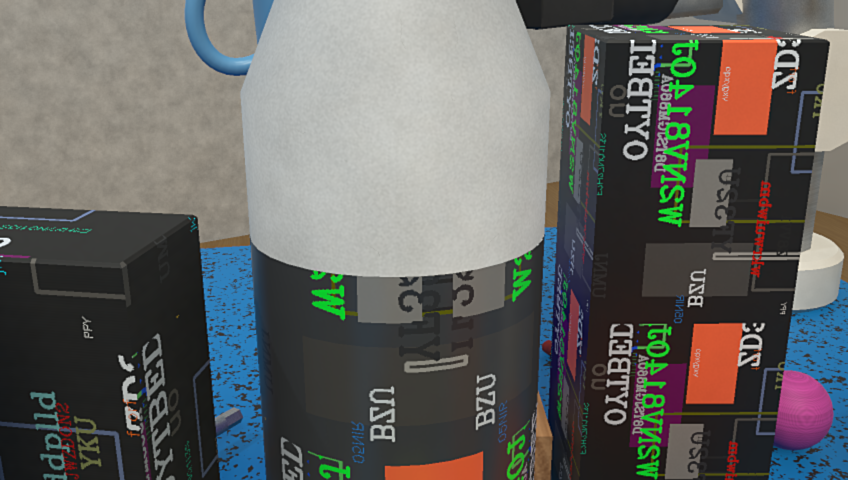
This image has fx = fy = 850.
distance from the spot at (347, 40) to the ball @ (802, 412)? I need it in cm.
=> Roughly 29.6 centimetres.
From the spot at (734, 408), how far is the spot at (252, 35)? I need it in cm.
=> Roughly 319.5 centimetres.
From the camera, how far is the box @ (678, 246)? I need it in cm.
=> Roughly 27.8 centimetres.
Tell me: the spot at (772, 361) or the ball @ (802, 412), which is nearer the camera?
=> The spot at (772, 361).
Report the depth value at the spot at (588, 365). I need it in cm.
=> Roughly 29.1 centimetres.
